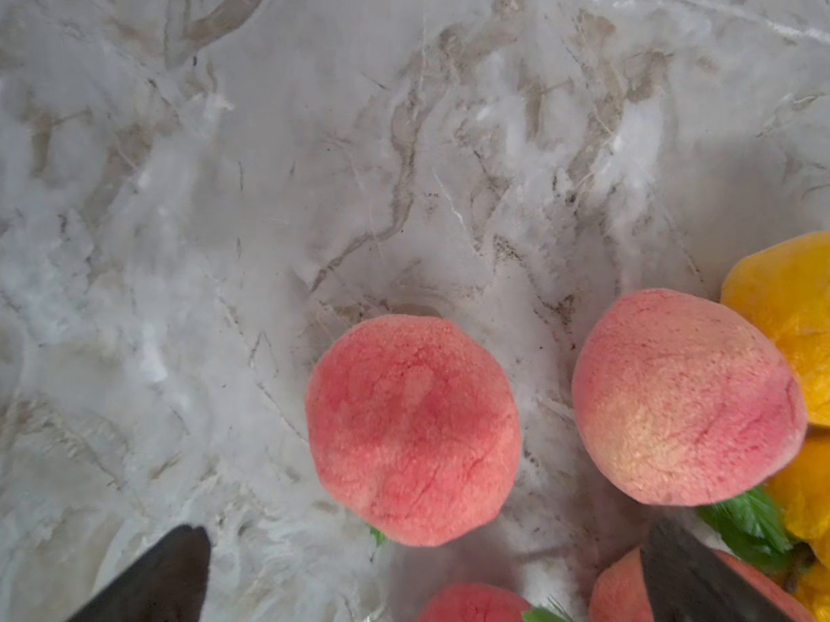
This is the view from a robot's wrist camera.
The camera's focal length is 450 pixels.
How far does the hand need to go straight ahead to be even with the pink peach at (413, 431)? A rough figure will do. I'd say 0.03 meters.
